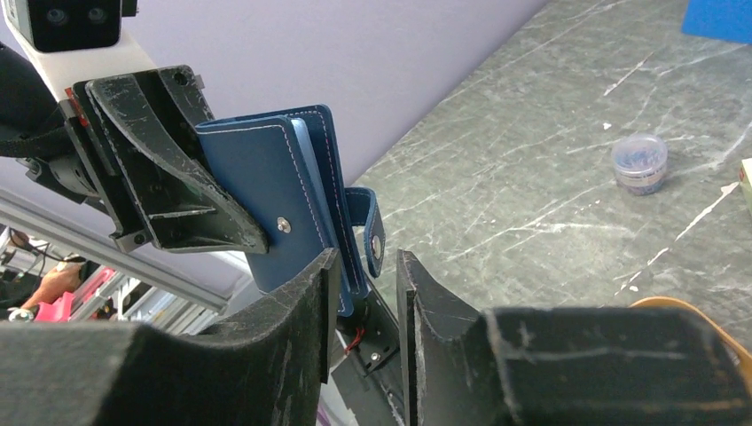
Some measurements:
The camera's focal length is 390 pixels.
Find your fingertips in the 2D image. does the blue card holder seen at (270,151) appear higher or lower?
higher
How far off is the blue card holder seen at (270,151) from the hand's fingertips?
6.6 centimetres
